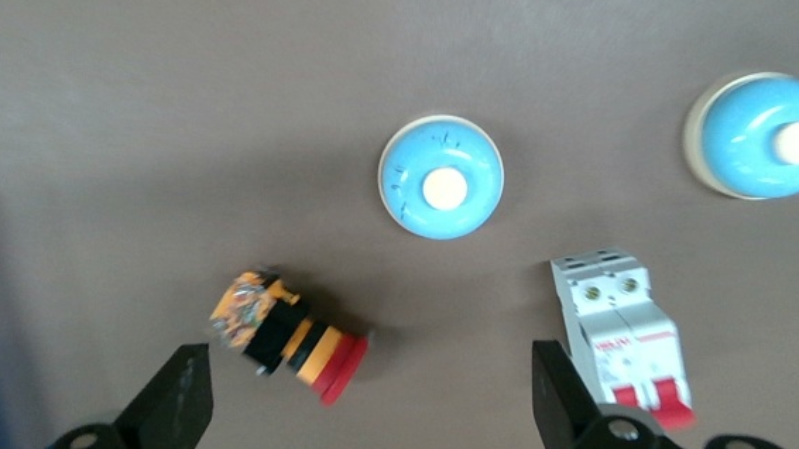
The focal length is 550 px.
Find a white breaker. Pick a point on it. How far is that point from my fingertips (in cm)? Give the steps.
Where the fingertips would meet: at (370, 352), depth ~ 16.4 cm
White breaker: at (624, 340), depth ~ 23.2 cm
Ahead = object depth - fingertip depth = 23.2 - 16.4 = 6.8 cm
Right of the fingertips ~ 10.4 cm
Down from the fingertips ~ 2.0 cm
Straight-line distance = sqrt(ahead**2 + right**2 + down**2) = sqrt(6.8**2 + 10.4**2 + 2.0**2) = 12.6 cm
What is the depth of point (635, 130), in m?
0.287
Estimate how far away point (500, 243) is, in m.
0.296
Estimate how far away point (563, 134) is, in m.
0.289
